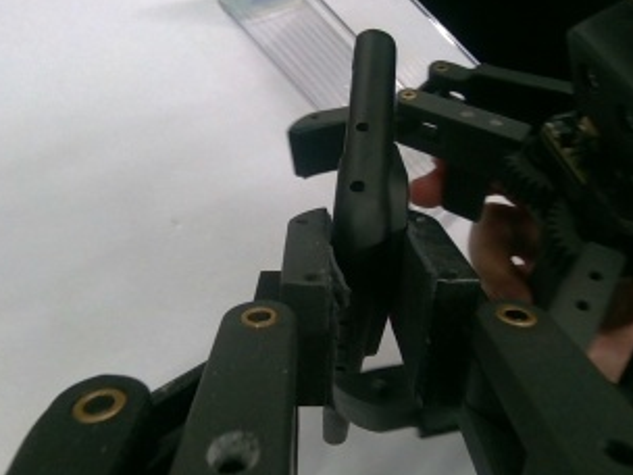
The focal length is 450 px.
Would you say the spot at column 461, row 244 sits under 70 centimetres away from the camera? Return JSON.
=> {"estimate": true}
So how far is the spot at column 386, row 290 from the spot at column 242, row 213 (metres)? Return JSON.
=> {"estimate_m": 0.205}
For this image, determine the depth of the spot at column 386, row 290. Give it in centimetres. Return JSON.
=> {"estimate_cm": 10.0}
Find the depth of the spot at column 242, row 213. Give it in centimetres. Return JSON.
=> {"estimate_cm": 29.3}
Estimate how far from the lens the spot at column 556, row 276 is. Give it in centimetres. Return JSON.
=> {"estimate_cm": 13.3}
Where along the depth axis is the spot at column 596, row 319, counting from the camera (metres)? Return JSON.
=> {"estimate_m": 0.114}
